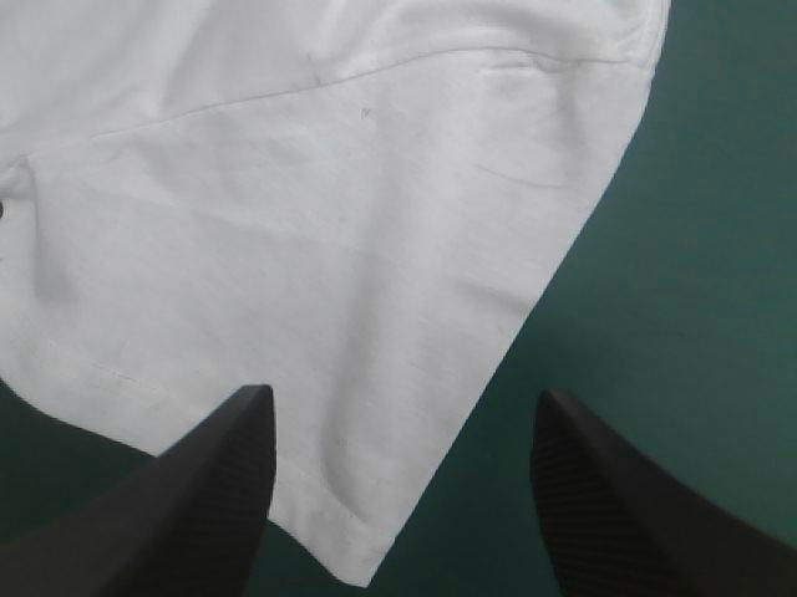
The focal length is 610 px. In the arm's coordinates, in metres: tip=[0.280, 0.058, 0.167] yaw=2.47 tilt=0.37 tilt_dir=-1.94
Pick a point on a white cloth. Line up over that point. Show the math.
White cloth: at (319, 199)
Going straight down, the gripper lands at: (429, 364)
Offset right in the picture ≈ -0.039 m
Offset up in the picture ≈ 0.055 m
Picture right, in the arm's axes = (cos(yaw), sin(yaw)) = (cos(2.47), sin(2.47)) = (-0.783, 0.622)
Picture up, in the arm's axes = (-sin(yaw), cos(yaw)) = (-0.622, -0.783)
Move = offset right × picture right + offset up × picture up = -0.039 × (-0.783, 0.622) + 0.055 × (-0.622, -0.783) = (-0.004, -0.067) m
New position = tip + move = (0.280, 0.058) + (-0.004, -0.067) = (0.276, -0.009) m
Length of the move = √((-0.004)² + (-0.067)²) = 0.067 m
Lined up to begin with (within 0.02 m)? 0.067 ≥ 0.02, so no
